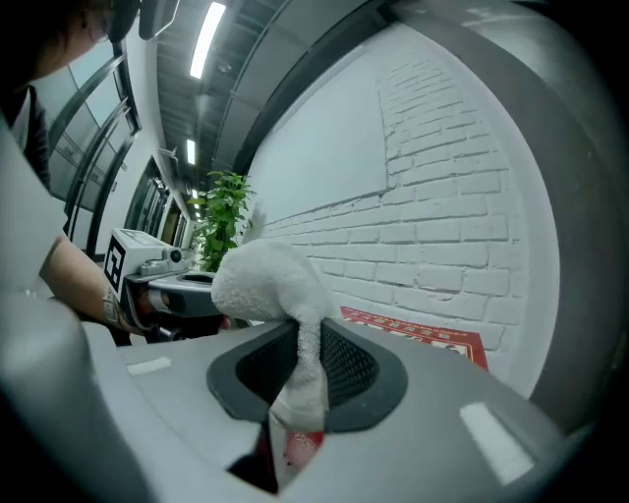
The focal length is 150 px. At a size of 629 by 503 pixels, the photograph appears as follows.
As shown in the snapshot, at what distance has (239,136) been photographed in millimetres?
2668

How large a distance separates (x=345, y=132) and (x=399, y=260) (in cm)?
79.7

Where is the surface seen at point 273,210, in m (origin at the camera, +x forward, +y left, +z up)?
(1.266, 0.356, 0.312)

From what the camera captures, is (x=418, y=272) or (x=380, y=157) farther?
(x=380, y=157)

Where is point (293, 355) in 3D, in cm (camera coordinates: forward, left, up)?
(9.3, 1.5, -8.0)

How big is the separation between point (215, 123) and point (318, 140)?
320.2cm

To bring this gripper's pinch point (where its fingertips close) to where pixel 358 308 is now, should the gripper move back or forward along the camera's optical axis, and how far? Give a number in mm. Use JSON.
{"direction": "forward", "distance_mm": 375}

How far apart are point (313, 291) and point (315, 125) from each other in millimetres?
1444

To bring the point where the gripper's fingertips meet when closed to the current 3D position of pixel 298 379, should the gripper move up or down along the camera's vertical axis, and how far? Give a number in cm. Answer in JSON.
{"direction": "down", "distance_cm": 4.8}

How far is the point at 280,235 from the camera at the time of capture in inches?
41.08

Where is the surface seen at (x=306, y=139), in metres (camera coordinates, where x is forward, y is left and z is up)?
(1.132, 0.068, 0.926)

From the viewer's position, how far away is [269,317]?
0.102 meters

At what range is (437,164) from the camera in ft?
1.185

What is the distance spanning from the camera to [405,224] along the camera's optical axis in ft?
1.392

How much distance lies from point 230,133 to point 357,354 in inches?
160.26

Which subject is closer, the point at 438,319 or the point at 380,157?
the point at 438,319

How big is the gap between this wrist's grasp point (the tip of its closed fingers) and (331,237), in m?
0.569

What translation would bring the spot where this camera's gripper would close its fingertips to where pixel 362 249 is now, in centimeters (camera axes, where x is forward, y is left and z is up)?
(42.3, -18.5, 4.1)

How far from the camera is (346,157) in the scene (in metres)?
0.694

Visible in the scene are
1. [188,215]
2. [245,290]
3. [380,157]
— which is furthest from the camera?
[188,215]

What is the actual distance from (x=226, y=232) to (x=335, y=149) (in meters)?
1.212

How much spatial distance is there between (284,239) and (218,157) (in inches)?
152.69

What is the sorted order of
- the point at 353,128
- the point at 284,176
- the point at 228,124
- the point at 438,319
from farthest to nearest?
the point at 228,124 → the point at 284,176 → the point at 353,128 → the point at 438,319

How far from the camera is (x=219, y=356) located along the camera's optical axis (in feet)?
0.157

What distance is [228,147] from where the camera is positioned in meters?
2.914

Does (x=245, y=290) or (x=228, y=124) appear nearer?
(x=245, y=290)

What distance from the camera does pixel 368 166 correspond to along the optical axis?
58.0cm
